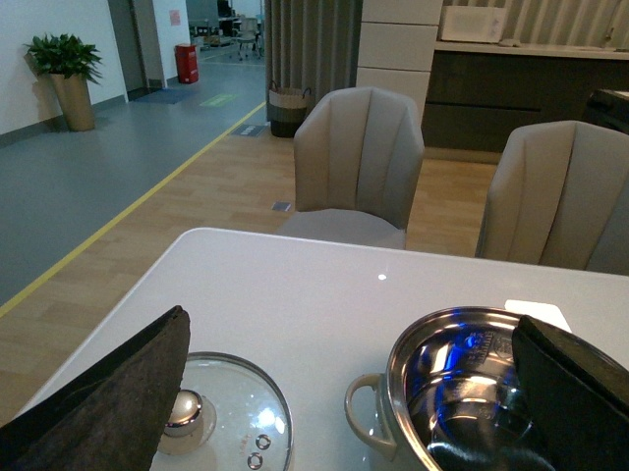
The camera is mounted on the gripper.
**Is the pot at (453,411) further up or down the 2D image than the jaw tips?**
down

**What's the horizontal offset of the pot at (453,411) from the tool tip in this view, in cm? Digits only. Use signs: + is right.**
14.3

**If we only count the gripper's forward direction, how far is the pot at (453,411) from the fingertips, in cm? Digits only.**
19.6

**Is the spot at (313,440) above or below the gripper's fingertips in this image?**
below

